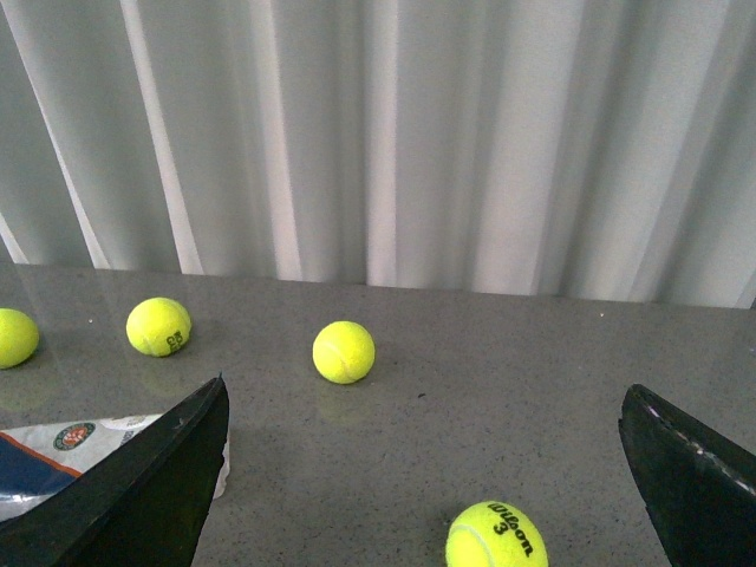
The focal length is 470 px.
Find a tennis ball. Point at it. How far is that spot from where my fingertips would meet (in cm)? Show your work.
Where the fingertips would meet: pixel (415, 394), depth ≈ 10.0 cm
Tennis ball: pixel (491, 534), depth ≈ 30.5 cm
Ahead = object depth - fingertip depth = 30.5 - 10.0 = 20.5 cm
Right of the fingertips ≈ 6.6 cm
Down from the fingertips ≈ 13.8 cm
Distance = sqrt(ahead^2 + right^2 + down^2) = sqrt(20.5^2 + 6.6^2 + 13.8^2) = 25.6 cm
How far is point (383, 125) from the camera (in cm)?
59.3
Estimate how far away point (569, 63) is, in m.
0.530
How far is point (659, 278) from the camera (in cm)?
70.6
